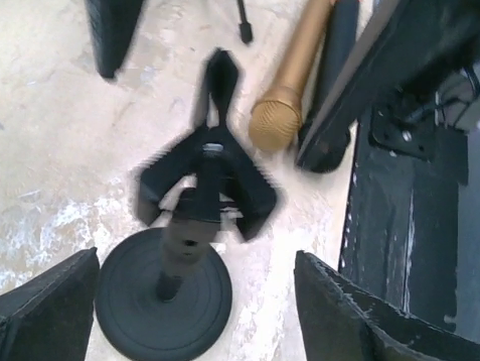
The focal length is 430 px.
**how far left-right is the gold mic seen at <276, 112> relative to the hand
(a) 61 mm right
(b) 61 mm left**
(a) 61 mm right

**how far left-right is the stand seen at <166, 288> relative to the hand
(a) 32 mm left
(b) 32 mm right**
(a) 32 mm left

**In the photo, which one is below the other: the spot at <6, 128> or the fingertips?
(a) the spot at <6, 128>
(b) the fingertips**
(b) the fingertips

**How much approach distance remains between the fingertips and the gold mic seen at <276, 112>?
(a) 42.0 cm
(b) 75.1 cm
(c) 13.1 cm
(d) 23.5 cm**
(d) 23.5 cm

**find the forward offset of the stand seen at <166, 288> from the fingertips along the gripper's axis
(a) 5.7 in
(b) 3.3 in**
(b) 3.3 in

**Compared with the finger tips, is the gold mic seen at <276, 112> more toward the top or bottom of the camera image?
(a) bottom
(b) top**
(b) top

